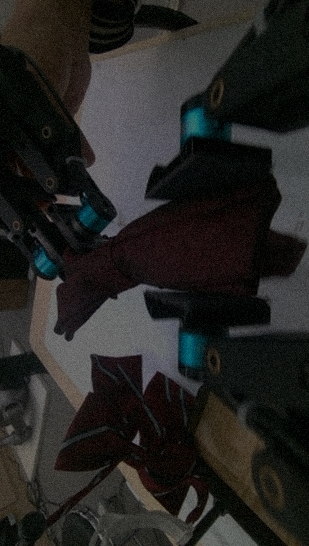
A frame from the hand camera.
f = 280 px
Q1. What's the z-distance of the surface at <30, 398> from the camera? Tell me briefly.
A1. Maybe 212cm.

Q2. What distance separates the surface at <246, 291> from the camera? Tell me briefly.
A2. Around 8cm.

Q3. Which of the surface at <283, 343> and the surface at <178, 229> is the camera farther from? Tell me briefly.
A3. The surface at <178, 229> is further away.

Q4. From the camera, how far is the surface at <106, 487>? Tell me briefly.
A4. Somewhere near 152cm.

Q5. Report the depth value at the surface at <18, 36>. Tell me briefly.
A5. I'd estimate 16cm.

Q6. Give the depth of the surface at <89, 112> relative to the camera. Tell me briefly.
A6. The surface at <89, 112> sits about 44cm away.

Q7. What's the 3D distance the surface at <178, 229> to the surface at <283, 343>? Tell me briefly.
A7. Looks like 5cm.

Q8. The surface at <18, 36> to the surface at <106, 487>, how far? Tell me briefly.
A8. Approximately 190cm.

